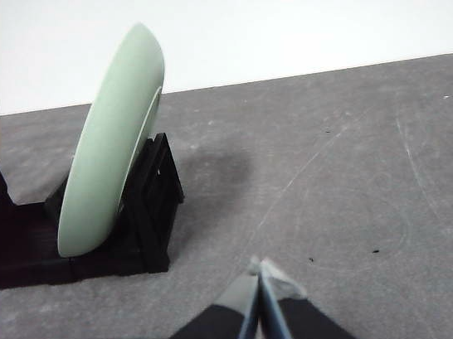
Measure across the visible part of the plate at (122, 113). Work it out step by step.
Real size ≈ 17.3 cm
Opposite edges: (67, 256), (152, 35)
Apparent size = √((152 − 67)² + (256 − 35)²) = 237 px
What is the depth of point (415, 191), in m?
0.363
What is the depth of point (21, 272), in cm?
31.4
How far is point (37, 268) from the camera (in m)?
0.313
